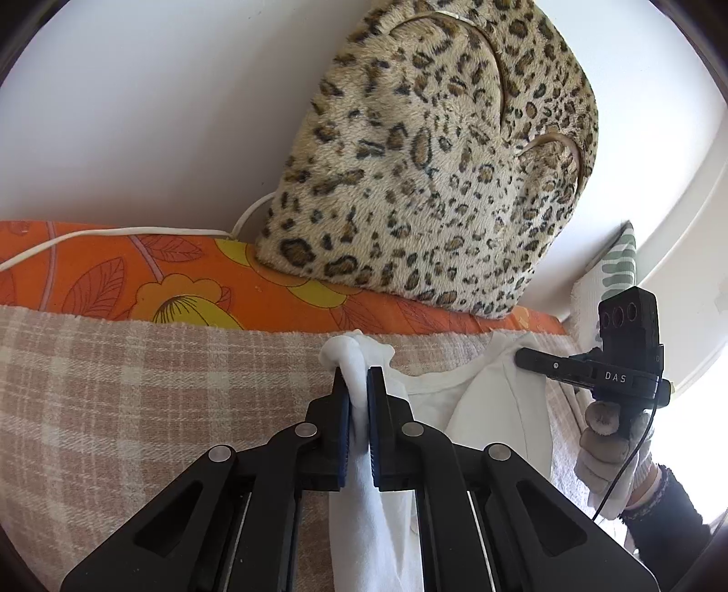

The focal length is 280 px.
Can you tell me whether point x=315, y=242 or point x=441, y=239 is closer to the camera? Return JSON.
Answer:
{"answer": "point x=315, y=242"}
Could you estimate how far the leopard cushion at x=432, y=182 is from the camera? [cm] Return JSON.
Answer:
{"answer_cm": 20.8}
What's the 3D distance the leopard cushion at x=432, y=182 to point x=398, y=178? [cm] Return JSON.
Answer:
{"answer_cm": 3.2}
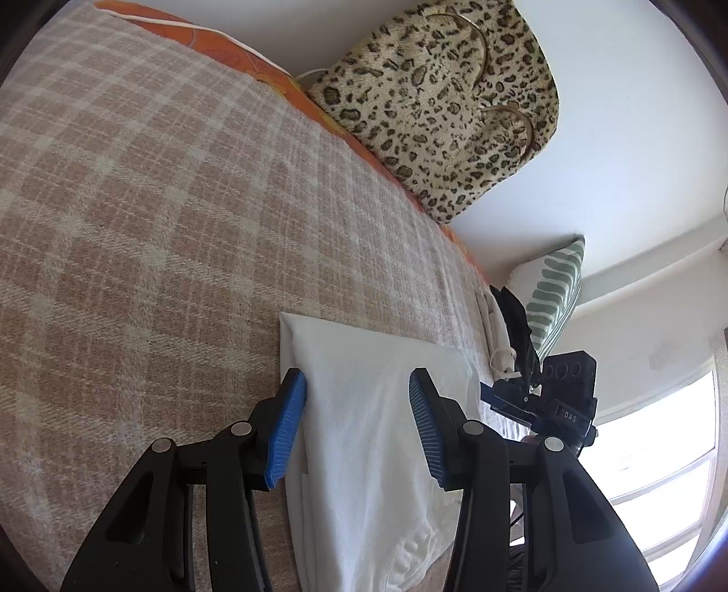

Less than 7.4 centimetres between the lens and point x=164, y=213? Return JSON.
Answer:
{"answer": false}
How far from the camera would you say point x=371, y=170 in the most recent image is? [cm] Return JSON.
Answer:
{"answer_cm": 32.5}
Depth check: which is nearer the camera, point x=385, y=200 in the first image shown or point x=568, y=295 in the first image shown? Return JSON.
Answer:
{"answer": "point x=385, y=200 in the first image shown"}
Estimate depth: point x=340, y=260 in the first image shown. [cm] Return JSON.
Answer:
{"answer_cm": 21.0}
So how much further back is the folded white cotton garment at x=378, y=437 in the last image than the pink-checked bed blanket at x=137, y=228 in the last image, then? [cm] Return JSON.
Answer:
{"answer_cm": 4.2}
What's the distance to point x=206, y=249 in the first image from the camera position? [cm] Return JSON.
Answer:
{"answer_cm": 18.2}
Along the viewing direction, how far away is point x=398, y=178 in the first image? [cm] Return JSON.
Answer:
{"answer_cm": 19.9}
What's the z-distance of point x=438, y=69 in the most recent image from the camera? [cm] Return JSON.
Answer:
{"answer_cm": 27.6}
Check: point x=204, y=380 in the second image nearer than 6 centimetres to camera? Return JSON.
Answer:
{"answer": false}
